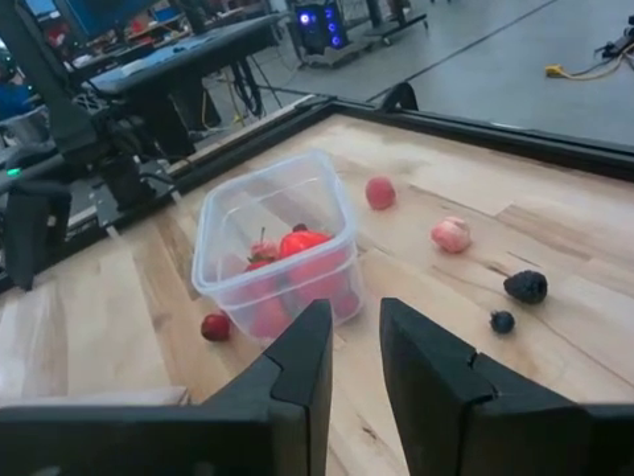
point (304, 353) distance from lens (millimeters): 74
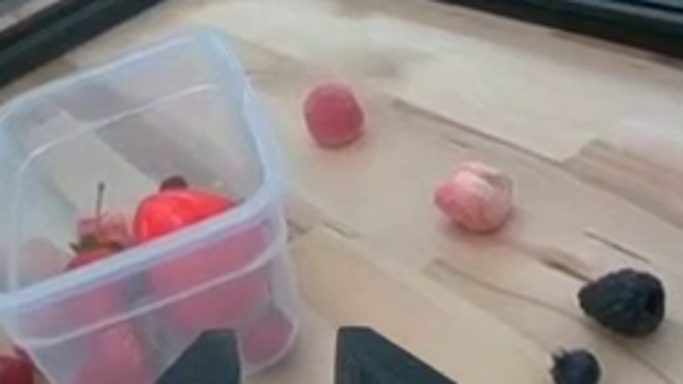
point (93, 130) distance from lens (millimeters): 418
